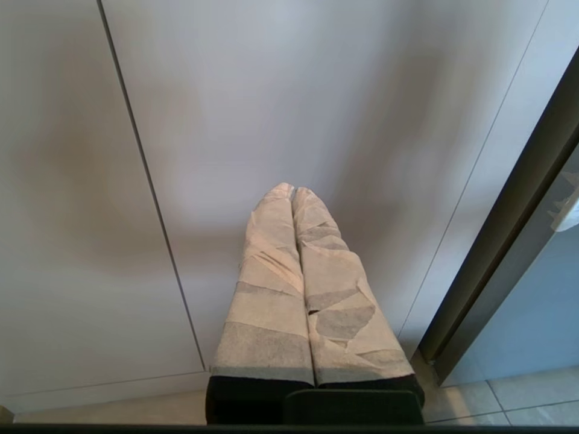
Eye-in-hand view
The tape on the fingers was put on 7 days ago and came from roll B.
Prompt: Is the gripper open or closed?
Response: The gripper is closed.

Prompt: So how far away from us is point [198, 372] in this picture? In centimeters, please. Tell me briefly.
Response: Approximately 91.8 centimeters.

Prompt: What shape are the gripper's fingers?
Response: Long and tapered

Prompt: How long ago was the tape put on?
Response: 7 days ago

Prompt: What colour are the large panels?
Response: The large panels are white.

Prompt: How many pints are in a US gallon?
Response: There are 8 US pints in a US gallon.

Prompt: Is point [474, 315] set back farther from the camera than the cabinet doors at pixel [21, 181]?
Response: Yes.

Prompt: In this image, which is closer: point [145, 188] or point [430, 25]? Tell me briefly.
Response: point [430, 25]

